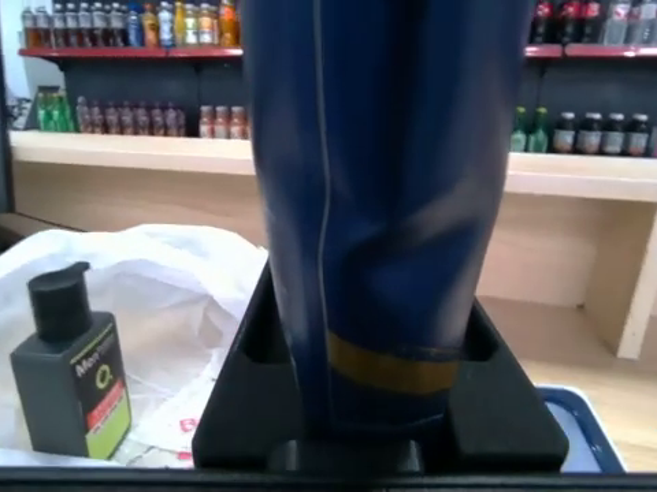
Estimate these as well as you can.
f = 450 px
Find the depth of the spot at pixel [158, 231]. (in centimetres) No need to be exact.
39 cm
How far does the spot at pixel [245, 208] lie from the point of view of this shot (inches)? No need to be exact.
23 in
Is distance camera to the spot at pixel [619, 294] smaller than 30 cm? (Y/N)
N
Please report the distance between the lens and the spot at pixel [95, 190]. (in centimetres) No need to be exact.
63 cm
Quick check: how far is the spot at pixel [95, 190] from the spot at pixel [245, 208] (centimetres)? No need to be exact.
23 cm
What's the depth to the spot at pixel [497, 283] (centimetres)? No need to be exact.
55 cm
